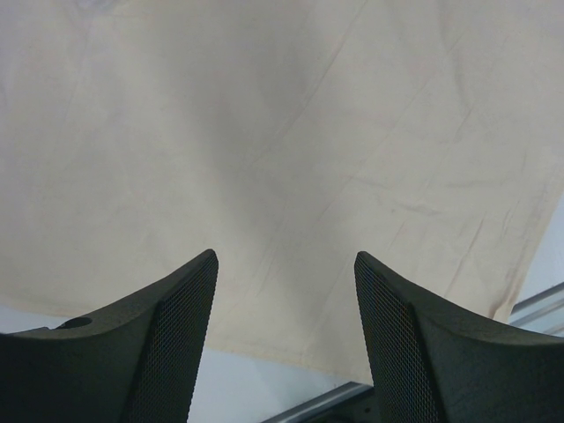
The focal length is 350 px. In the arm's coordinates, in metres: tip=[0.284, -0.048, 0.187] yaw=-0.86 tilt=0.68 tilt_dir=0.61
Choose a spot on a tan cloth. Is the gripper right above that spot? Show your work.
Tan cloth: pixel (288, 136)
Going straight down, the gripper lands at: (270, 200)
Error right in the image ≈ 0.016 m
Error up in the image ≈ 0.059 m
Image right, in the arm's axes = (cos(yaw), sin(yaw)) = (cos(-0.86), sin(-0.86)) = (0.652, -0.758)
Image up, in the arm's axes = (-sin(yaw), cos(yaw)) = (0.758, 0.652)
Move = error right * image right + error up * image up = 0.016 * (0.652, -0.758) + 0.059 * (0.758, 0.652) = (0.055, 0.026) m
Goal = tip + move = (0.284, -0.048) + (0.055, 0.026) = (0.339, -0.022) m
Distance to move = sqrt(0.055^2 + 0.026^2) = 0.061 m
Lined up (within 0.02 m)? 0.061 >= 0.02, so no
